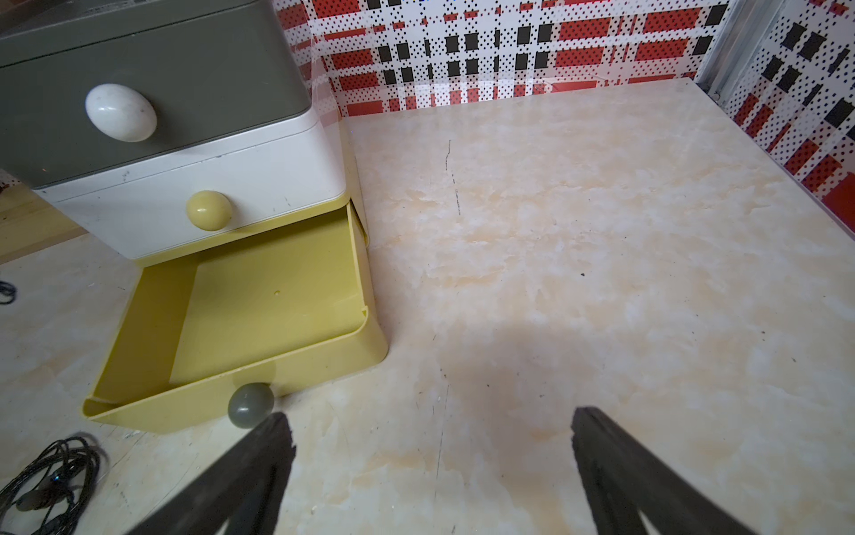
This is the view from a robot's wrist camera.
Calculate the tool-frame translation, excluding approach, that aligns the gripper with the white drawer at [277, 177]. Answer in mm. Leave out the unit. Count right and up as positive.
[-125, 38]
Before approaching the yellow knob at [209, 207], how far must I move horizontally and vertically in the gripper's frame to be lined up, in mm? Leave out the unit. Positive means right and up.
[-167, 23]
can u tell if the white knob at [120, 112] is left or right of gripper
left
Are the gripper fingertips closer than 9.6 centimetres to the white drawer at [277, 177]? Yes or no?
No
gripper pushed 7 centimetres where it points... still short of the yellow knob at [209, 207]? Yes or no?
Yes
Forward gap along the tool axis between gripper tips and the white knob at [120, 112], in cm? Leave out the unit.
12.2
